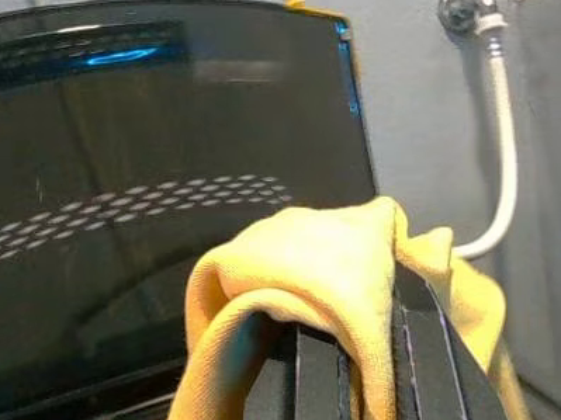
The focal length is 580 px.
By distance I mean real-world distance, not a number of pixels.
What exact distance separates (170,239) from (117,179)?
67 mm

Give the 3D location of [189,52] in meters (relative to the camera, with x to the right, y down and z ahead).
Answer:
(-0.074, -0.129, 0.463)

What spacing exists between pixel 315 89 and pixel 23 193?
25.5cm

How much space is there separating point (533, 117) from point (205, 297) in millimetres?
794

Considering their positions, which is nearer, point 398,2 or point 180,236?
point 180,236

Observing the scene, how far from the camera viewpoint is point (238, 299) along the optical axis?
8.3 centimetres

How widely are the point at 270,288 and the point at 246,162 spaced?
41.3 centimetres

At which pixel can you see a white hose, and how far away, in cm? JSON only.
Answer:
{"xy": [505, 152], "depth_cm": 65.6}

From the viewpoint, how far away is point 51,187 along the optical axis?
44.5 cm

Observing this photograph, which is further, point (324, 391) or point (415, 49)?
point (415, 49)

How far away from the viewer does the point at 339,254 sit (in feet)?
0.285

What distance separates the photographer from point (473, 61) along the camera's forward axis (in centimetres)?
74.8

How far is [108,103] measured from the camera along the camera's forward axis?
1.473ft

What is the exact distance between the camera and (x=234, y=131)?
484 millimetres

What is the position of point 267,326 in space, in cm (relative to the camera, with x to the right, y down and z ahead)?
(-0.2, 1.7, 8.2)

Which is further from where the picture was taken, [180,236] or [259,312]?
[180,236]

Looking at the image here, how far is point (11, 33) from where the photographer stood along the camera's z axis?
0.420 m

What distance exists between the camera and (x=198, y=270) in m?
0.097
